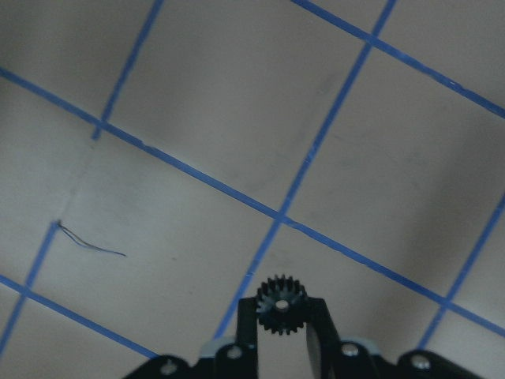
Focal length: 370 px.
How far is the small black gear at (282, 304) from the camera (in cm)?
14.8
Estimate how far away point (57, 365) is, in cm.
48.6
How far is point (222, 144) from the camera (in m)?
0.45
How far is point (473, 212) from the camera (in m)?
0.46
